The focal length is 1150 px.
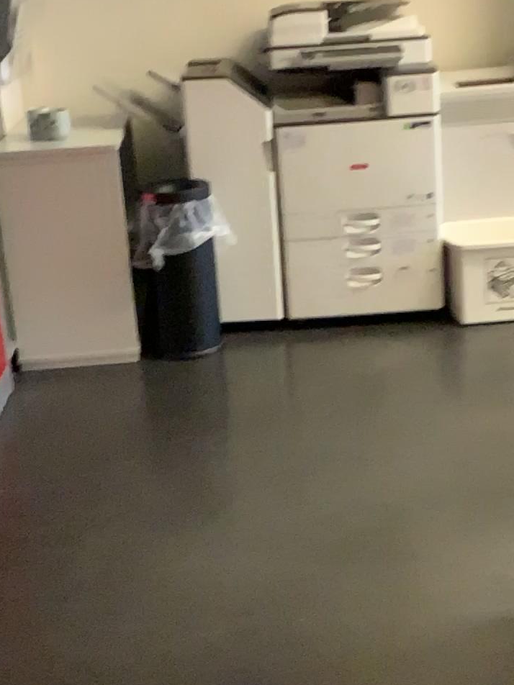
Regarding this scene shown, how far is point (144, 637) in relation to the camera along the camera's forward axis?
8.07ft

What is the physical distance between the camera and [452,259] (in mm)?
4102

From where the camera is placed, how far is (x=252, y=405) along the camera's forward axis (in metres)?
3.61

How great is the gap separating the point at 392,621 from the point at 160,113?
2666 millimetres

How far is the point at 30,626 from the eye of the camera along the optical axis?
8.30ft

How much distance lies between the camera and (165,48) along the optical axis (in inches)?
179

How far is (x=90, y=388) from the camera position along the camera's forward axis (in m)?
3.84

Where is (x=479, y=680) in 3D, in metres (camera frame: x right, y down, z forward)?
(0.43, 0.65, 2.24)

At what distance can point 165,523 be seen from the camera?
9.62ft

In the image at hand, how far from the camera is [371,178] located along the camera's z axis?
4052mm

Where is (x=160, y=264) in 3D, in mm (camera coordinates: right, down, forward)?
(-328, -266, 3912)

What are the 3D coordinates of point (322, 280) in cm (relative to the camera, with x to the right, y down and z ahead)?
(24, -23, 418)

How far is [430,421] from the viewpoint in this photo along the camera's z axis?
3.39 m
